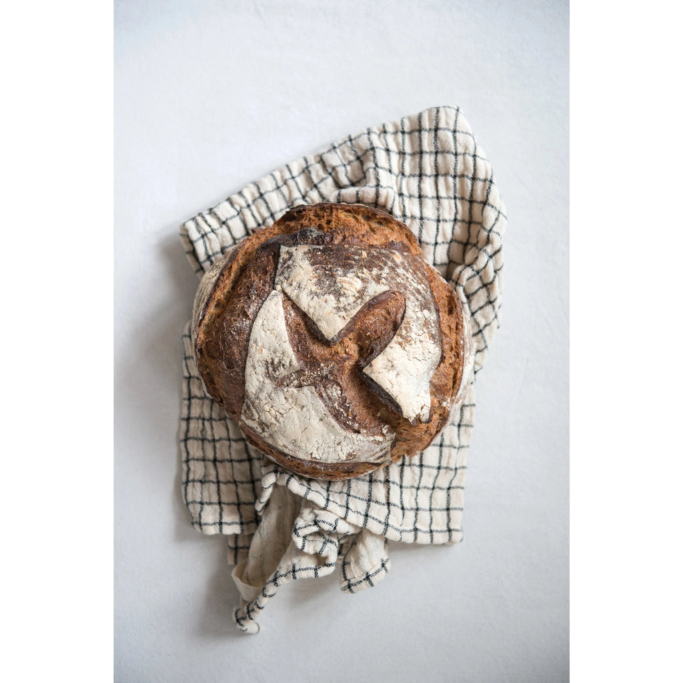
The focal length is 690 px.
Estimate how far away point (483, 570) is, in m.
0.693
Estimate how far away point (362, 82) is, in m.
0.697
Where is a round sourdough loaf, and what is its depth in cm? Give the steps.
Location: (331, 341)
Edges: (227, 253), (439, 431)
Apparent size = sqrt((439 - 227)^2 + (431 - 253)^2) = 277 px
Actual size ≈ 21.6 cm
Depth = focal length * actual size / apparent size = 690 * 21.6 / 277 = 53.8 cm
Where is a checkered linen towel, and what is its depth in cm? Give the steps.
Location: (397, 491)
Edges: (253, 631), (425, 111)
Apparent size = sqrt((425 - 253)^2 + (631 - 111)^2) = 548 px
Actual size ≈ 52.0 cm
Depth = focal length * actual size / apparent size = 690 * 52.0 / 548 = 65.5 cm
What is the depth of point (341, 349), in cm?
52.2
